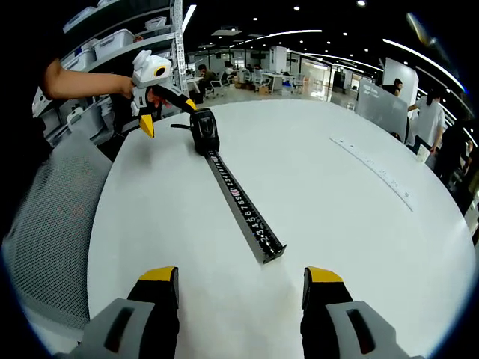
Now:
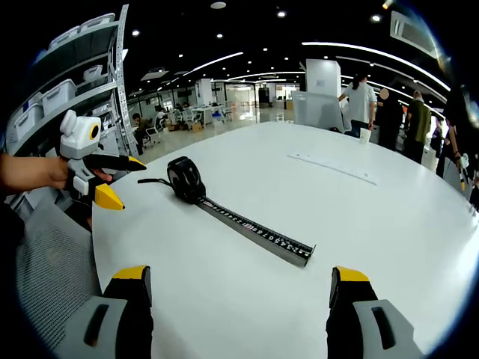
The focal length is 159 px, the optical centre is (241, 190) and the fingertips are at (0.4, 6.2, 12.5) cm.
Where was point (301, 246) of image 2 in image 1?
[272, 238]
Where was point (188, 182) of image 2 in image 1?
[202, 133]
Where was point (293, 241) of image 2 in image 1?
[268, 228]
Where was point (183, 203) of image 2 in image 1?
[195, 152]
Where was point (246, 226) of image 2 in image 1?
[233, 191]
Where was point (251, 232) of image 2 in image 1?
[233, 199]
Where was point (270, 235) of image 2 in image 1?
[249, 210]
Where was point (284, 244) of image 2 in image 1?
[256, 227]
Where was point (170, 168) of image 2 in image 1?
[191, 116]
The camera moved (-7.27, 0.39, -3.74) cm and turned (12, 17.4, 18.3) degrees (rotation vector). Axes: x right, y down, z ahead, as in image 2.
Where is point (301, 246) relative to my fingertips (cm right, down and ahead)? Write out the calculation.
In image 1: (272, 238)
Lens distortion: too large to triangulate
Estimated depth ~ 18.9 cm
Right of the camera ~ 8.0 cm
Down from the camera ~ 7.4 cm
From the fingertips = (right, down, depth) - fingertips = (8.0, 7.4, 18.9) - (0.4, 6.2, 12.5) = (7.6, 1.2, 6.4) cm
Would the fingertips close on that exact spot? no
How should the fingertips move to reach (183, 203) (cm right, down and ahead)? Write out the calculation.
In image 1: (195, 152)
Lens distortion: small
Without the rotation = (195, 152) rotated by (-12, -17.4, -18.3) degrees = (132, 209)
Shift in x = 132 - 183 = -51 px
Pixels from centre = 132 - 241 = -109 px
Depth = (focal length * move right - pixels from centre * move ahead) / shift = (159 * (-7.27) - (-109) * (-3.74)) / (-51) = (-1155.93 - 407.66) / (-51) = -1563.59 / (-51) = 30.7 cm
Right of the camera ~ -11.8 cm
Down from the camera ~ 2.7 cm
From the fingertips = (right, down, depth) - fingertips = (-11.8, 2.7, 30.7) - (0.4, 6.2, 12.5) = (-12.2, -3.5, 18.2) cm
Would the fingertips close on that exact spot? no
